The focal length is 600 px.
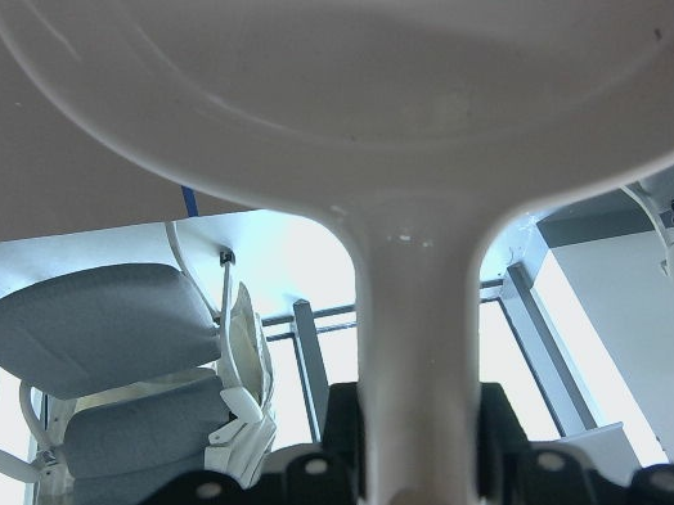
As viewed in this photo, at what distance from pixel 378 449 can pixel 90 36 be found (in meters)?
0.134

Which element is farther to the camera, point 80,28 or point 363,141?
point 363,141

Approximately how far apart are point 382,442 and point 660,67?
0.436 feet

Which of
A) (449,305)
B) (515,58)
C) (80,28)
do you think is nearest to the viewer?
(449,305)

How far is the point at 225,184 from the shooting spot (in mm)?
150

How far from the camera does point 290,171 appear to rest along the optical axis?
170 mm

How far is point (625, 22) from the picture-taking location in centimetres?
18.0

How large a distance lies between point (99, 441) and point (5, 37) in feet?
4.787

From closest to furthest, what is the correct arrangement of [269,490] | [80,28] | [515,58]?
[269,490], [80,28], [515,58]

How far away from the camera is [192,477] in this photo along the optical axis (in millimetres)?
105

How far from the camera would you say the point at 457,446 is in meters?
0.136

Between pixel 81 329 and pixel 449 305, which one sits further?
pixel 81 329

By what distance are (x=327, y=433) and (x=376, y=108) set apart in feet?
0.361

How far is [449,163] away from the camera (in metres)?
0.176

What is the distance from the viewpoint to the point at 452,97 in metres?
0.193

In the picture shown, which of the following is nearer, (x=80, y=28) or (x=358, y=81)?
(x=80, y=28)

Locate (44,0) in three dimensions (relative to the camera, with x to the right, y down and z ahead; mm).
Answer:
(-74, -64, 158)

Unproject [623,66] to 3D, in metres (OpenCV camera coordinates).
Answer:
(0.088, -0.057, 0.181)

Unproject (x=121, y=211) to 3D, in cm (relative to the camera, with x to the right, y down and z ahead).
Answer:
(-19.6, -3.7, 56.2)

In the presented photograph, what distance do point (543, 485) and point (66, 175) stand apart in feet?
1.670

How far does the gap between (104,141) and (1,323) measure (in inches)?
44.63

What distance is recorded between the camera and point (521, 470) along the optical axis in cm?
10.7

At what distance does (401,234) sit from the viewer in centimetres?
14.8
